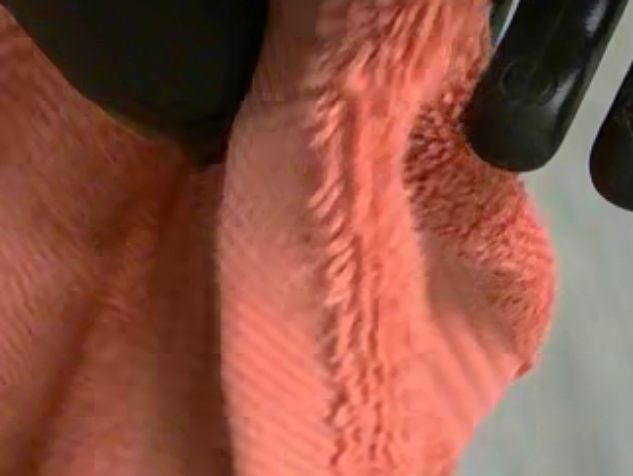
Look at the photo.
Estimate the distance from the camera to the spot at pixel (584, 297). A rough figure will do. Answer: 23 inches.
camera to the spot at pixel (592, 103) distance pls
A rough figure will do. Answer: 23 inches.
Measure how far the spot at pixel (592, 103) and the spot at pixel (590, 388) are from each other. A rough figure will do. Answer: 9 inches.
camera to the spot at pixel (515, 443) distance pls
A rough figure will do. Answer: 24 inches.
Along the viewing direction, how far away is the spot at pixel (529, 449)? A rough figure will do. Answer: 24 inches.
I want to know how far the spot at pixel (590, 417) is from the camera. A rough figure will do. Answer: 23 inches.
What's the camera's distance to the spot at pixel (590, 388)? A rough figure will do. Answer: 23 inches.
Give the depth of the spot at pixel (586, 360) relative to the camera. A rough figure will do. Answer: 23 inches.
